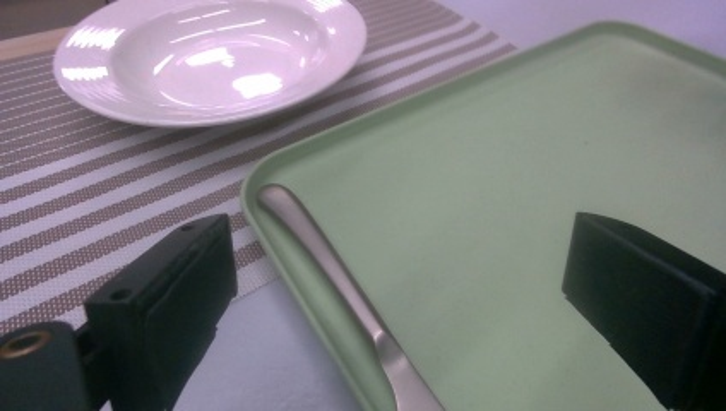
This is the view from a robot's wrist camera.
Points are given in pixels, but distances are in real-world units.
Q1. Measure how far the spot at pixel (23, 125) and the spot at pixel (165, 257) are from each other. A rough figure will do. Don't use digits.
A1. two hundred sixty-seven millimetres

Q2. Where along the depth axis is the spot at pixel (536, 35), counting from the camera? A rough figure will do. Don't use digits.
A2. three hundred forty-five millimetres

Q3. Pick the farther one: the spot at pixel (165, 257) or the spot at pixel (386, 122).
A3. the spot at pixel (386, 122)

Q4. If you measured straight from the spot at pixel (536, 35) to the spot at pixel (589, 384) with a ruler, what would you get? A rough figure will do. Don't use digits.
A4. three hundred ten millimetres

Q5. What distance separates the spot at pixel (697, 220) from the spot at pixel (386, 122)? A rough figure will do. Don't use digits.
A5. one hundred ninety millimetres

